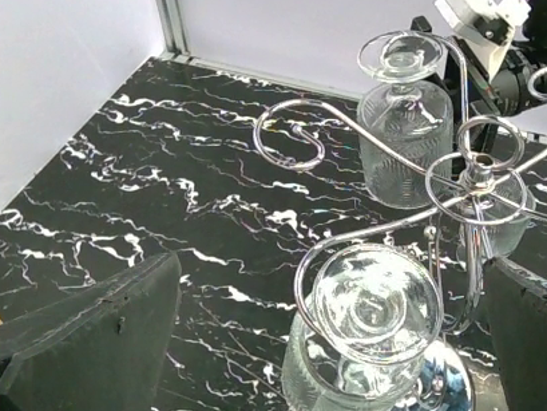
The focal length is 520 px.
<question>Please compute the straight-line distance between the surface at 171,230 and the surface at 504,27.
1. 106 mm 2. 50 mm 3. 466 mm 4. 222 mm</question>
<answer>3</answer>
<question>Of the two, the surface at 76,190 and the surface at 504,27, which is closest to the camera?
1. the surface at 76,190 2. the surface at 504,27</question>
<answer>2</answer>
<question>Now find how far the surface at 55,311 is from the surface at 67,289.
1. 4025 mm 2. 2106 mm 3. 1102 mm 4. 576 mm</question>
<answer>4</answer>
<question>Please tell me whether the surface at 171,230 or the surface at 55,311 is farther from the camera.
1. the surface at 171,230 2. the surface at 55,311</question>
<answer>1</answer>
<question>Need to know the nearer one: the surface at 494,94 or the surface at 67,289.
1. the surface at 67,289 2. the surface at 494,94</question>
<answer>2</answer>
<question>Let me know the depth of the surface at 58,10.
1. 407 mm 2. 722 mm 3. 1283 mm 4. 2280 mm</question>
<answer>2</answer>
